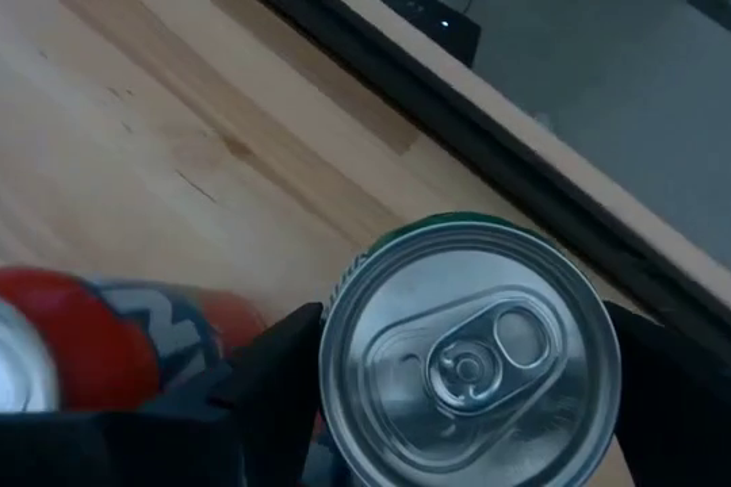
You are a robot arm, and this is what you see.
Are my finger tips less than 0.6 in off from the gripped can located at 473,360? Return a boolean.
false
